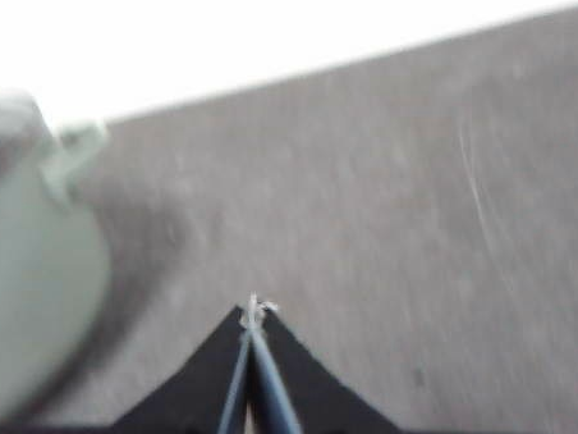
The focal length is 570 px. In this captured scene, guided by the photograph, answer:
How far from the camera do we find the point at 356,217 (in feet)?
1.453

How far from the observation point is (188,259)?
44.2cm

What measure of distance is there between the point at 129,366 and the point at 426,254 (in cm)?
20.3

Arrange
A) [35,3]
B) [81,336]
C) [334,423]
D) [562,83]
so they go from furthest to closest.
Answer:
[35,3], [562,83], [81,336], [334,423]

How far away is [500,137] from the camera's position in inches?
19.56

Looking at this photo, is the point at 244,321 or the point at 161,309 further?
the point at 161,309

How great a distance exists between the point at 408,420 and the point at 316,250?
0.516 feet

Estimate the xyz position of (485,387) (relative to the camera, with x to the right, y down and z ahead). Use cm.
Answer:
(9.5, 8.3, 29.0)

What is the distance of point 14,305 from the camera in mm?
304

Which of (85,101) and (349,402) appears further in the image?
(85,101)

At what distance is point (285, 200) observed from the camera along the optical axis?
48.9cm

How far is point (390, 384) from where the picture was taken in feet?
0.994

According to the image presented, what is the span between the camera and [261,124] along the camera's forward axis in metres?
0.645

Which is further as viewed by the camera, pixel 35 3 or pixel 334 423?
pixel 35 3

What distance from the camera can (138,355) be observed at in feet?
1.186

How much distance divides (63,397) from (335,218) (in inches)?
8.98

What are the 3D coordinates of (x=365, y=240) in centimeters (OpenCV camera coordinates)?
(5.4, 1.6, 41.4)

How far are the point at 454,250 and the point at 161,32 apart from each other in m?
0.505

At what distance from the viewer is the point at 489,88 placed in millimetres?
586

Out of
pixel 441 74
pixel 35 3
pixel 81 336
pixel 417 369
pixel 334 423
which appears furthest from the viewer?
pixel 35 3

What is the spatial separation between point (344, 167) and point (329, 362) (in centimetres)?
23.1

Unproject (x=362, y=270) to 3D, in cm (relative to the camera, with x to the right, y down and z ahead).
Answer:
(4.9, 3.6, 38.6)

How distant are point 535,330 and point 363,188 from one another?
0.640 feet
